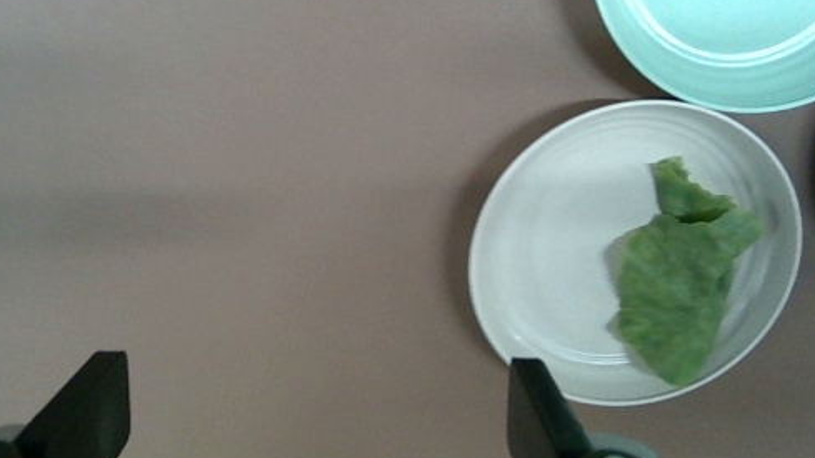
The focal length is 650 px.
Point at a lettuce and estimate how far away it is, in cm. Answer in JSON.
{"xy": [679, 260], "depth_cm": 38.7}
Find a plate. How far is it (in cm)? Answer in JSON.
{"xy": [560, 210], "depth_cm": 40.0}
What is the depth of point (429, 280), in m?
0.414
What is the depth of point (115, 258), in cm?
40.7
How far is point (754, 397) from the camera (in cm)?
43.8
